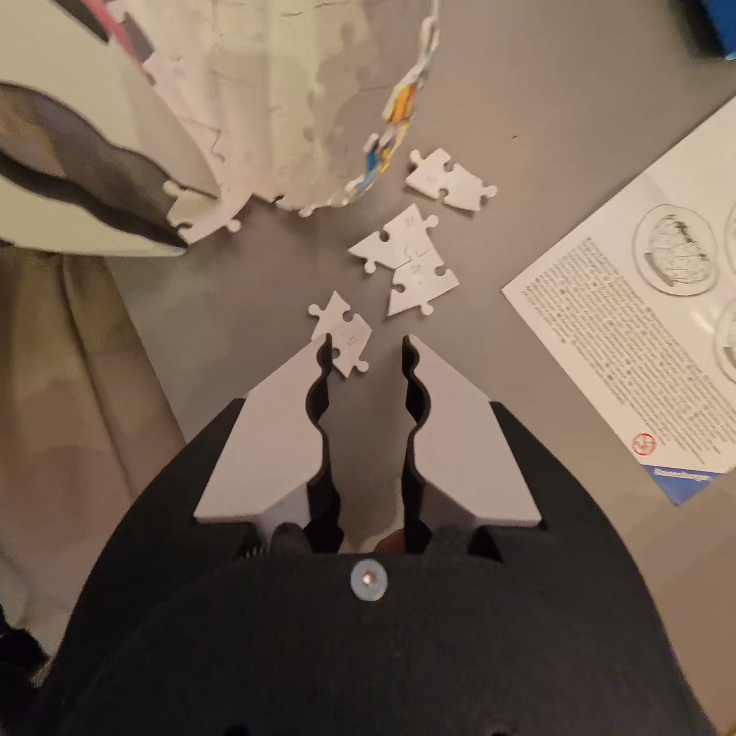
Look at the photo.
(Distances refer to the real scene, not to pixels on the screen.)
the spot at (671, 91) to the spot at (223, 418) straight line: 0.28 m
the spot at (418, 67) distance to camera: 0.09 m
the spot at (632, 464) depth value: 0.16 m
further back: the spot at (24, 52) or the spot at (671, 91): the spot at (671, 91)
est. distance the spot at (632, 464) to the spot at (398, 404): 0.13 m
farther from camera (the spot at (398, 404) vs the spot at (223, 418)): the spot at (398, 404)
